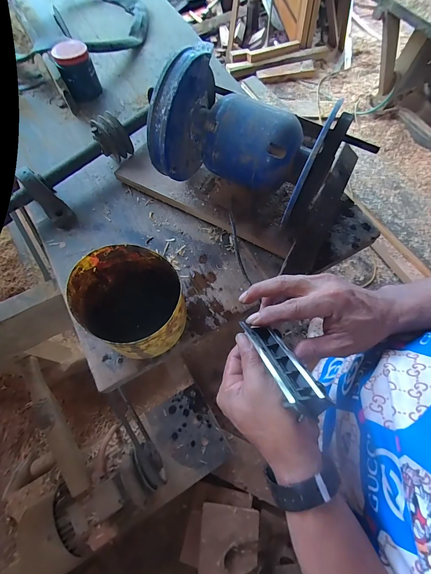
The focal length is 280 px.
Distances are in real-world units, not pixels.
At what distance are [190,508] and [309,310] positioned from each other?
3.871 ft

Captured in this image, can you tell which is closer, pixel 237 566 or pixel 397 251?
pixel 237 566

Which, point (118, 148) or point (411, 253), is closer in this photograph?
point (118, 148)

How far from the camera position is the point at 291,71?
2.073 m

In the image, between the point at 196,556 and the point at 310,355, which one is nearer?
the point at 310,355

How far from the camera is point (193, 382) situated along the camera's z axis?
4.034ft

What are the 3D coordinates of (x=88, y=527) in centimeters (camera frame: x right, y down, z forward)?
(-37.2, 70.5, 81.3)

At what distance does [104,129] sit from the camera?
0.621 meters

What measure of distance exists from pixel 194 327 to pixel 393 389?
1.171ft

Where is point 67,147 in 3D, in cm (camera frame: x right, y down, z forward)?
(-39.1, -37.1, 73.5)

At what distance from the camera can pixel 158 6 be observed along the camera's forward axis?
95.4cm

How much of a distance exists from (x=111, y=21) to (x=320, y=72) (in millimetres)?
1799

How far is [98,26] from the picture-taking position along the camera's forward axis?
0.939 metres

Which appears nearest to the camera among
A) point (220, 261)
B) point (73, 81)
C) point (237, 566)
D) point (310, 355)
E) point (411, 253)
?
point (310, 355)

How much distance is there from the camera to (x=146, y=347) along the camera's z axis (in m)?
0.415

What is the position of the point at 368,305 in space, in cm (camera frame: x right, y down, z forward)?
(15.8, 1.9, 28.8)

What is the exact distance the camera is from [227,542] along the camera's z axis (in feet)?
3.147

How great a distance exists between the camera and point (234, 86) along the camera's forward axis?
0.866 m

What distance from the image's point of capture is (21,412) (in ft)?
3.985

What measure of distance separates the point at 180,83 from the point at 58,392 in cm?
118.9

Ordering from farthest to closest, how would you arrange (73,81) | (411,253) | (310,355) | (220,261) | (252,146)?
(411,253) → (73,81) → (220,261) → (252,146) → (310,355)

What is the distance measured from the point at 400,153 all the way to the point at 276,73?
3.454 feet

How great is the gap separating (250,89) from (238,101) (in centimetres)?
179.7
